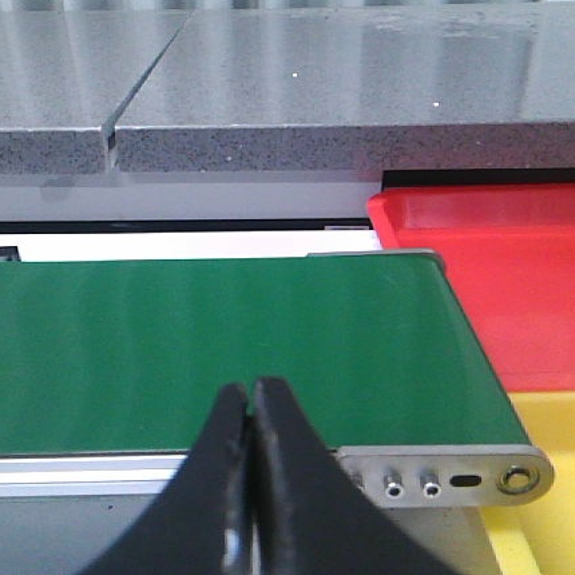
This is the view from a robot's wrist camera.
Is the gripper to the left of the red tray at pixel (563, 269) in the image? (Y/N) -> Y
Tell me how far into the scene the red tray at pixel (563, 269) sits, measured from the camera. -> ~0.497 metres
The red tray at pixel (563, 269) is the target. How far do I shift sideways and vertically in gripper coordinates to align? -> 0.232 metres to the right, then 0.115 metres down
